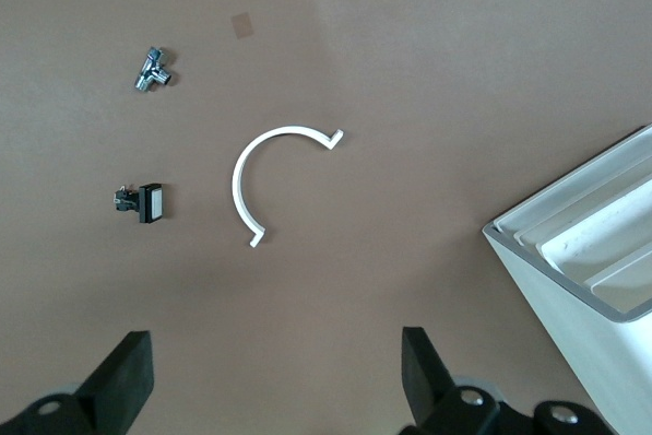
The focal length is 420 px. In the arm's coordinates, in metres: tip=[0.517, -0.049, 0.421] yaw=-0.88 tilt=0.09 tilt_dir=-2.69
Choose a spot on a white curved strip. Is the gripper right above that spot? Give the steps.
White curved strip: pixel (292, 129)
Where the gripper would land: (305, 167)
Offset right in the picture ≈ -0.017 m
Offset up in the picture ≈ 0.053 m
Picture right, in the arm's axes = (cos(yaw), sin(yaw)) = (cos(-0.88), sin(-0.88)) = (0.637, -0.771)
Picture up, in the arm's axes = (-sin(yaw), cos(yaw)) = (0.771, 0.637)
Move = offset right × picture right + offset up × picture up = -0.017 × (0.637, -0.771) + 0.053 × (0.771, 0.637) = (0.030, 0.047) m
New position = tip + move = (0.517, -0.049) + (0.030, 0.047) = (0.547, -0.002) m
Distance to move = √(0.030² + 0.047²) = 0.056 m
Lined up (within 0.02 m)? 0.056 ≥ 0.02, so no
